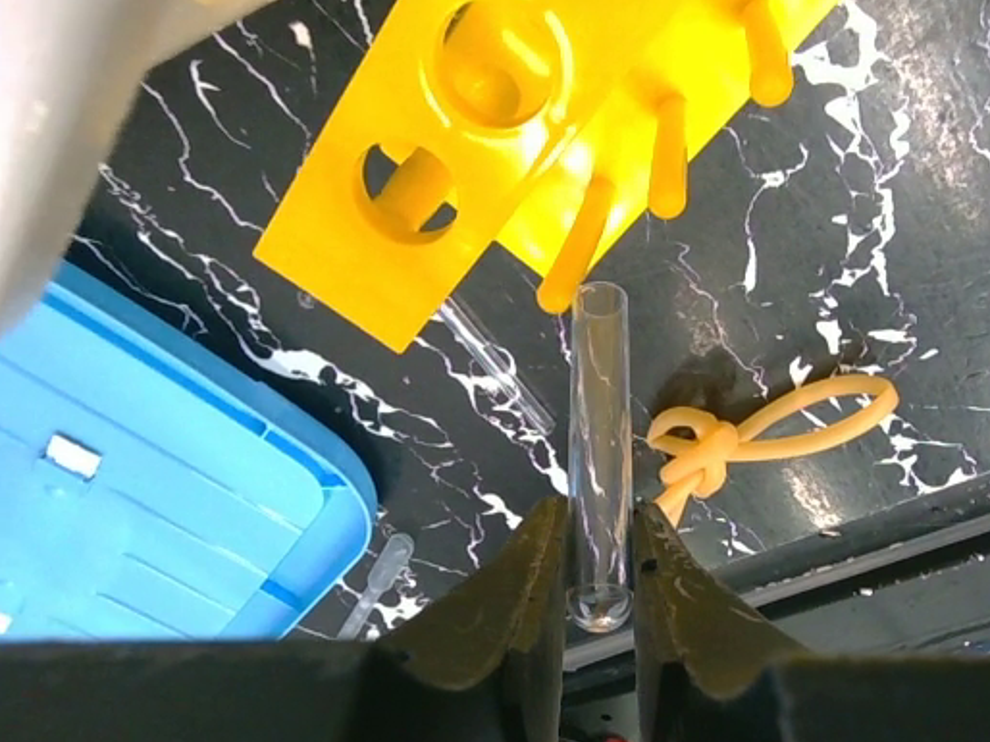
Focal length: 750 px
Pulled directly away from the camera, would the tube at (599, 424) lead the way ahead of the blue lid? no
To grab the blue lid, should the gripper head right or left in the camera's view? left
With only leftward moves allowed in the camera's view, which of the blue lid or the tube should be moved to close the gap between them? the tube
